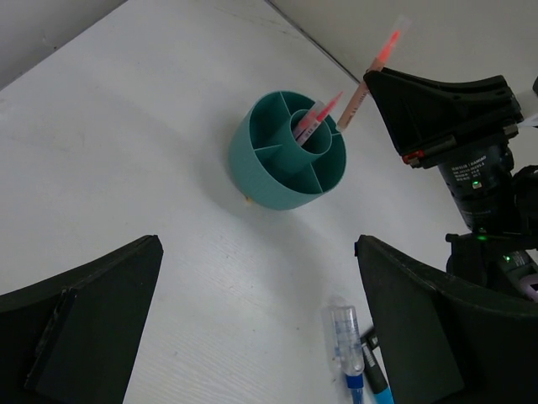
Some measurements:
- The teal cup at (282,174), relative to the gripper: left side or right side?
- Right, I think.
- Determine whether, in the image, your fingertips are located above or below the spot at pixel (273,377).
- The fingertips appear above the spot at pixel (273,377) in the image.
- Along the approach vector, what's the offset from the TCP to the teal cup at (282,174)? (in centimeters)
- Around 23.4 cm to go.
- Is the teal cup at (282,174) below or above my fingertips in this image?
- In the image, the teal cup at (282,174) is above the fingertips.
